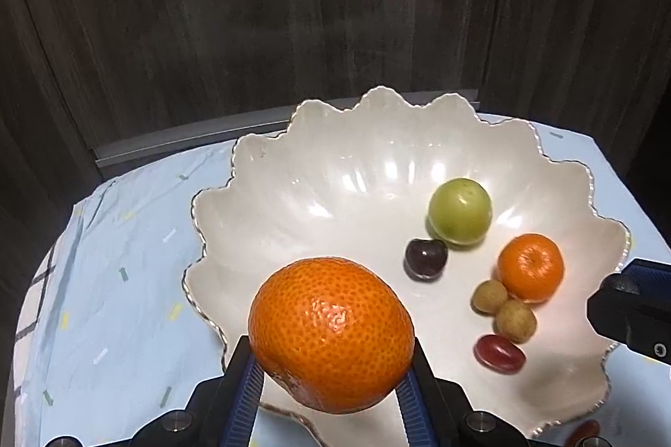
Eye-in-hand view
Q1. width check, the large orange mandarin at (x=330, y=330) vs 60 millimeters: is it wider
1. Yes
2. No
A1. 2

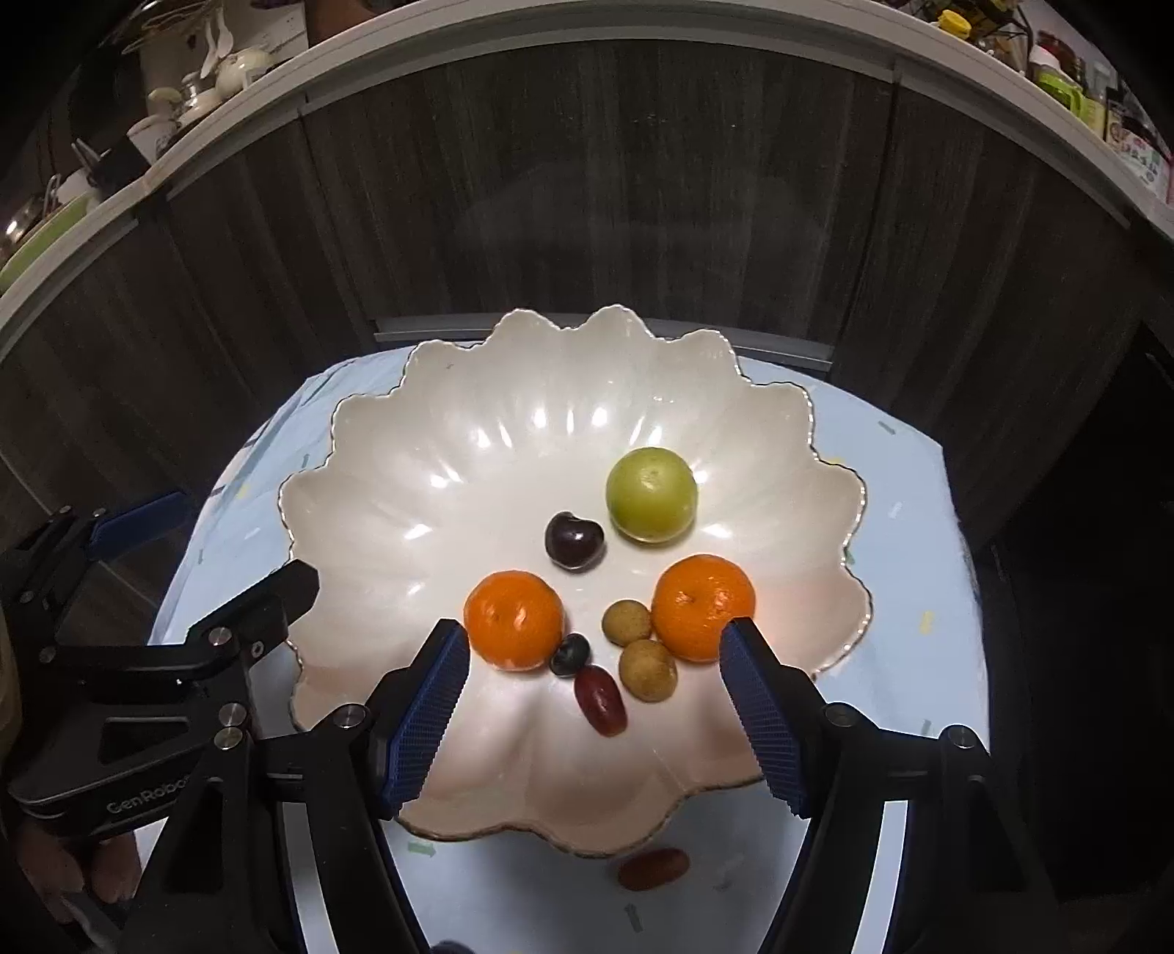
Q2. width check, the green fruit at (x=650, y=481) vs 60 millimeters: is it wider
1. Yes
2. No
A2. 2

